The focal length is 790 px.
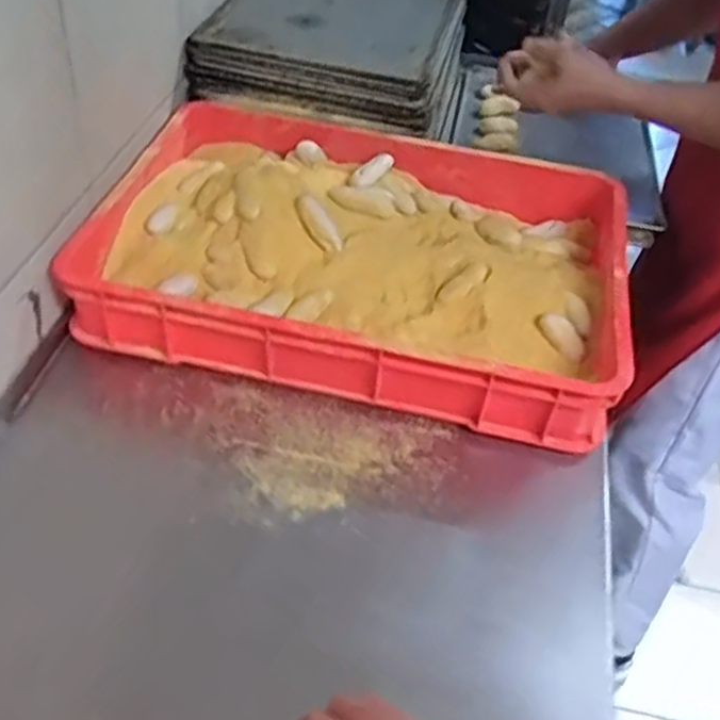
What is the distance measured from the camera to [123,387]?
2.836 feet

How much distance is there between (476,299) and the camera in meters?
0.901

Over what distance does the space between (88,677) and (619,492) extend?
90.0 centimetres

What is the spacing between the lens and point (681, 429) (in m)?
1.177

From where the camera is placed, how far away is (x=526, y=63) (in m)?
1.024

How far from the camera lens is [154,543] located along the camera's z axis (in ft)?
2.250

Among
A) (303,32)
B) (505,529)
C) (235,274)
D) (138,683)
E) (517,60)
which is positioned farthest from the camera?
(303,32)

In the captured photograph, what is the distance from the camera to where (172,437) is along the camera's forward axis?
0.790 metres

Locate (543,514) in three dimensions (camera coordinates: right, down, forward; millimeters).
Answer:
(181, 153, 782)

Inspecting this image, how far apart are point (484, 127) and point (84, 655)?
1.010 m

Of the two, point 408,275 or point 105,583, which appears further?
point 408,275

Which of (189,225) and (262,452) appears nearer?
(262,452)

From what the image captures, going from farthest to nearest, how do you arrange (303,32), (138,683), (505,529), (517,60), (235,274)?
1. (303,32)
2. (517,60)
3. (235,274)
4. (505,529)
5. (138,683)

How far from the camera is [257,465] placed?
2.587 ft

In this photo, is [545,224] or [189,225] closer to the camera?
[189,225]

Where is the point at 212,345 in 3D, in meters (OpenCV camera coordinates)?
(-0.157, -0.015, 0.840)

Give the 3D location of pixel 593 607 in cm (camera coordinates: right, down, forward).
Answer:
(21.3, 22.5, 72.4)

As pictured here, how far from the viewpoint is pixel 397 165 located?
3.571 feet

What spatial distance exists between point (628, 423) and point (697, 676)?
30.39 inches

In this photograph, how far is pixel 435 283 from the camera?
3.023 ft

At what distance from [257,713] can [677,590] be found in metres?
1.343

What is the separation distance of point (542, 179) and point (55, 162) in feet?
1.993

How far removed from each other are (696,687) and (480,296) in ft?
3.873
